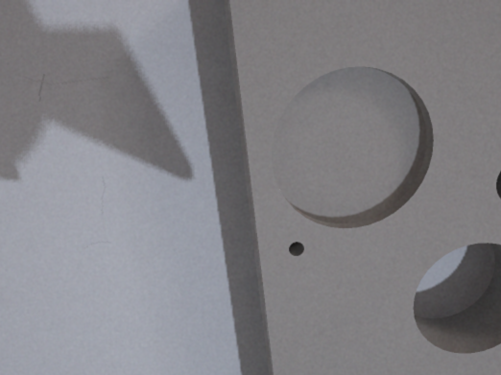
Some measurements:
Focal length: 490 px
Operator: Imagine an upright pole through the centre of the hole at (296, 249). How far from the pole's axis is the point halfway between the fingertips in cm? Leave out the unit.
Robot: 3.2
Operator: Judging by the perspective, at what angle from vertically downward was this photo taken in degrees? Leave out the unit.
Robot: 14
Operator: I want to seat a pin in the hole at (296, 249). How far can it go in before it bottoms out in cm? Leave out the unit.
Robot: 0.9
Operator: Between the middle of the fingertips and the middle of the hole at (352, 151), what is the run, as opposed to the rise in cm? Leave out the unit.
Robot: 6.8
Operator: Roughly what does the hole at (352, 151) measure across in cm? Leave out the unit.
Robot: 5.3
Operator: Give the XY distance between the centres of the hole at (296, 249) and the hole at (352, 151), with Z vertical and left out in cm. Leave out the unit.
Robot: 3.8
